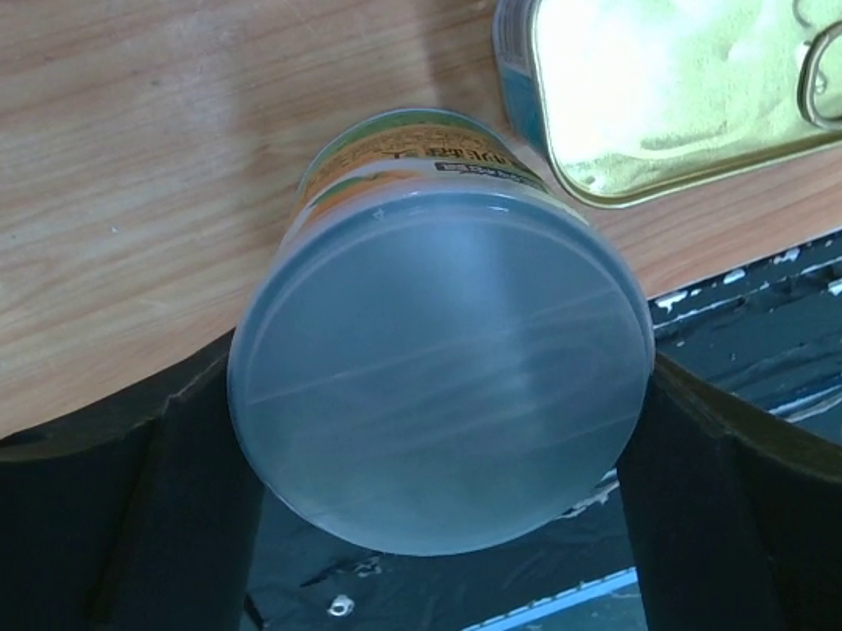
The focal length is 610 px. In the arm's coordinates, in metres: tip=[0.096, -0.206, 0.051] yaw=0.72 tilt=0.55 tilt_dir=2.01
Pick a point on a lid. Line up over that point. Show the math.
Lid: pixel (440, 366)
Spot straight below the gripper: (449, 339)
Gap right in the image ≈ -0.008 m
Gap up in the image ≈ 0.019 m, ignoring height (the point only appears below the landing spot because of the viewpoint)
Image right, in the arm's axes = (cos(yaw), sin(yaw)) = (cos(0.72), sin(0.72)) = (0.752, 0.659)
Image up, in the arm's axes = (-sin(yaw), cos(yaw)) = (-0.659, 0.752)
Move = gap right × image right + gap up × image up = -0.008 × (0.752, 0.659) + 0.019 × (-0.659, 0.752) = (-0.019, 0.009) m
Goal = tip + move = (0.096, -0.206) + (-0.019, 0.009) = (0.077, -0.197) m
Length of the move = √((-0.019)² + 0.009²) = 0.021 m
Already lined up (within 0.02 m)? 0.021 ≥ 0.02, so no
